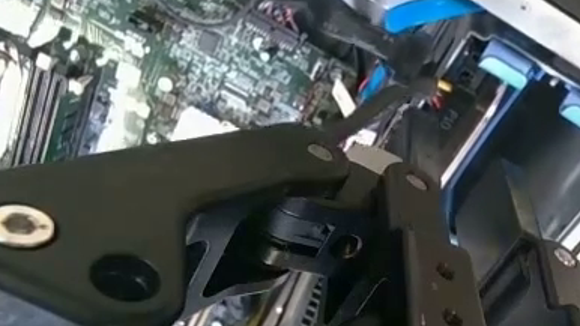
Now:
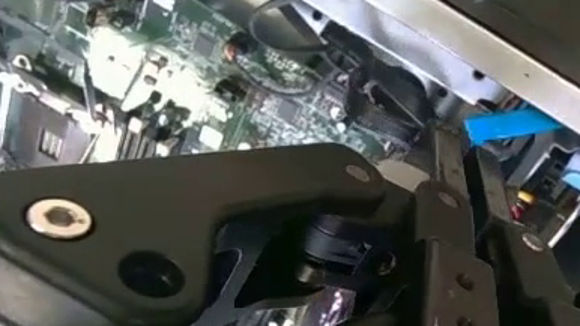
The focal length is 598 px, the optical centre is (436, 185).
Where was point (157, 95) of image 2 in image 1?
[66, 32]
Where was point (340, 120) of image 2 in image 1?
[263, 51]
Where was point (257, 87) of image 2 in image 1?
[175, 18]
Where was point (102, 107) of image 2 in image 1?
[5, 45]
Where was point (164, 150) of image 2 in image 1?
[78, 88]
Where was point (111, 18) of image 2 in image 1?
out of view
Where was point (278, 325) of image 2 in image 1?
hidden
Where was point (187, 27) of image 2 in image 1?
out of view
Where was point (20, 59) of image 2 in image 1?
out of view
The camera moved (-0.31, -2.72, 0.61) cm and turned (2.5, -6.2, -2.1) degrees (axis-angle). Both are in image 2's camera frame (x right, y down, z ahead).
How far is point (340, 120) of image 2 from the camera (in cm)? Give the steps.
In image 1: (263, 51)
Lens distortion: small
Corrected for the turn = (263, 51) rotated by (-2.5, 6.2, 2.1) degrees = (337, 76)
Shift in y = 76 − 120 = -44 px
Pixels from centre = 76 − 185 = -109 px
Depth = (focal length × move down − pixels from centre × move ahead) / shift = (598 × (-2.72) − (-109) × 0.61) / (-44) = (-1626.56 − (-66.49)) / (-44) = -1560.07 / (-44) = 35.5 cm
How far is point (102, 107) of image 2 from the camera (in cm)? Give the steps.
In image 1: (5, 45)
Lens distortion: too large to triangulate
Depth ≈ 37.3 cm
